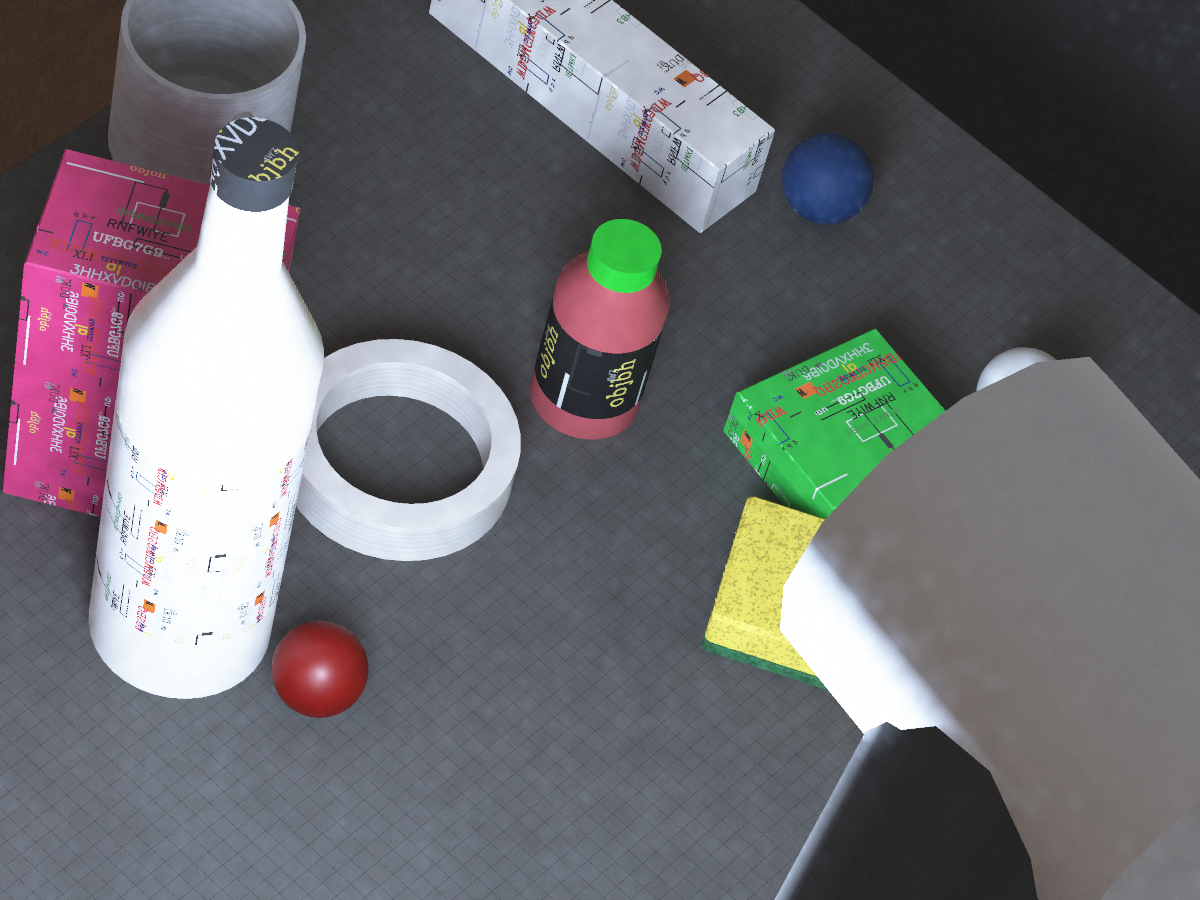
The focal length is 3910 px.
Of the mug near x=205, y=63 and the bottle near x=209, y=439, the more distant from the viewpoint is the mug.
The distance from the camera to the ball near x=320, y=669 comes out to 1.58 m.
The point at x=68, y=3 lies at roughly 2.28 m from the camera.
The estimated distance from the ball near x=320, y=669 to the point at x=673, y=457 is 0.22 m.
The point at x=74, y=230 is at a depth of 1.54 m.
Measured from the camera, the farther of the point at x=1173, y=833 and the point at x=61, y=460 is the point at x=61, y=460.
